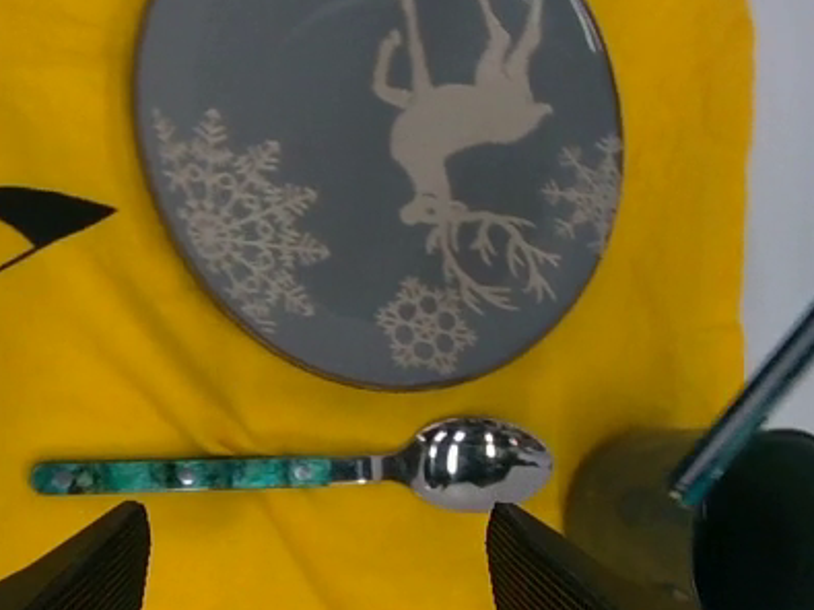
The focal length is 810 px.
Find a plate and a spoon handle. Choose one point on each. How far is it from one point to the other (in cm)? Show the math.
Plate: at (380, 112), depth ≈ 33.5 cm
Spoon handle: at (211, 472), depth ≈ 31.5 cm
Offset in the image plane ≈ 16.3 cm
Depth offset = 33.5 − 31.5 = 2.0 cm
Total distance = √(offset in the image plane² + depth offset²) = √(16.3² + 2.0²) = 16.4 cm
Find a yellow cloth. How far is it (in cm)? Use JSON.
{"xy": [306, 608], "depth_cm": 33.1}
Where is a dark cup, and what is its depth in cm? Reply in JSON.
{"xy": [769, 551], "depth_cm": 35.8}
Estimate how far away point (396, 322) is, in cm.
33.5
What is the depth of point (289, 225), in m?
0.321
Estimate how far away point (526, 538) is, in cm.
12.7
